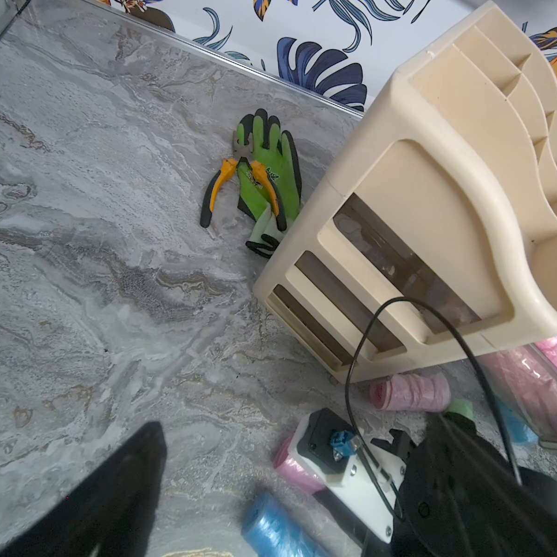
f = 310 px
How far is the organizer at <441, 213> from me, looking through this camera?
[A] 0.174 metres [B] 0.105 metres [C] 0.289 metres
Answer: A
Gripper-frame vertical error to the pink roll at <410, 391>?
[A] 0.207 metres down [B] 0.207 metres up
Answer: A
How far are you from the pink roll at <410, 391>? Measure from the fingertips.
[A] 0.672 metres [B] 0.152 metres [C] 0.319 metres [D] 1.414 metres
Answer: C
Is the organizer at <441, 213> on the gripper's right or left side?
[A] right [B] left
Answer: A
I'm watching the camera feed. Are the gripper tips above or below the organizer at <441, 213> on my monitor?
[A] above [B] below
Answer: B
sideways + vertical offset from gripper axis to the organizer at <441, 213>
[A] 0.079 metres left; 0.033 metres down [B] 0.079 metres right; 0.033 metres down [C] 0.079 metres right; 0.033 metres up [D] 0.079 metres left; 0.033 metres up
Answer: C
